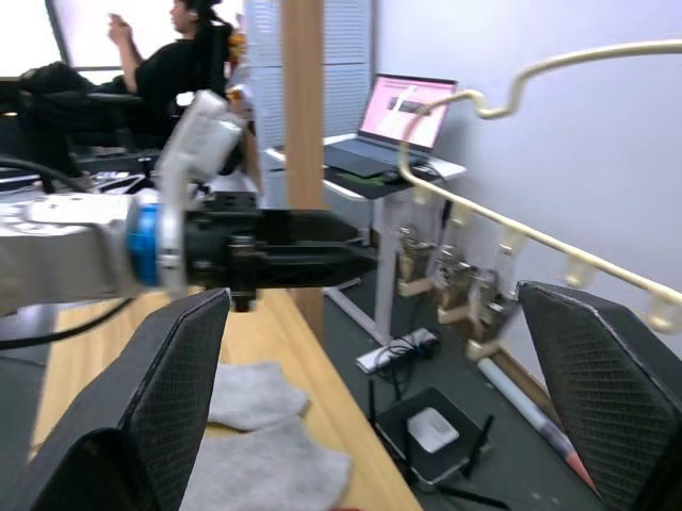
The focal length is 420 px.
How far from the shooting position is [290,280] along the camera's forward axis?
0.235 metres

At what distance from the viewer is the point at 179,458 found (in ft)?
0.238

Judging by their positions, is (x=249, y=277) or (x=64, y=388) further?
(x=64, y=388)

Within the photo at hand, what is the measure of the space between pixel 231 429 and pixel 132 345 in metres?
0.358

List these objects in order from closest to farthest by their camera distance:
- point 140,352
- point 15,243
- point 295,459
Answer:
point 140,352
point 15,243
point 295,459

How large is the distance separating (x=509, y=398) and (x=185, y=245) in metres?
1.231

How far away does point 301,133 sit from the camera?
490 mm

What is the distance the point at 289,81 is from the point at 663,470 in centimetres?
47.1

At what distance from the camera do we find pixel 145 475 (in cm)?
6.2

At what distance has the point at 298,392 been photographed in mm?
419

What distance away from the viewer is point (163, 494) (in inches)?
2.64

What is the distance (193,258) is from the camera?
8.89 inches

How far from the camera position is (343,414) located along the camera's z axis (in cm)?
40.6

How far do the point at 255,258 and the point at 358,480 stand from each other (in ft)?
0.764

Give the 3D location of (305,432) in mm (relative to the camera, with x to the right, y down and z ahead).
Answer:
(-35, 163, 381)

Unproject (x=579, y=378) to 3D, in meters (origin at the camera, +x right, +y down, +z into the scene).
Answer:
(0.046, 0.024, 0.081)

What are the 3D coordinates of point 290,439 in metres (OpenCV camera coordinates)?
(-0.048, 0.167, 0.376)

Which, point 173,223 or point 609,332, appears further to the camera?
point 173,223

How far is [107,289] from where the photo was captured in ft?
0.766

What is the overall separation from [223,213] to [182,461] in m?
0.172

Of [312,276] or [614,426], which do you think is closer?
[614,426]

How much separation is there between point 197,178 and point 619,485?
20.6cm

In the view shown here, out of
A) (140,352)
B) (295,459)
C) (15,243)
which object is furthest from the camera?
(295,459)
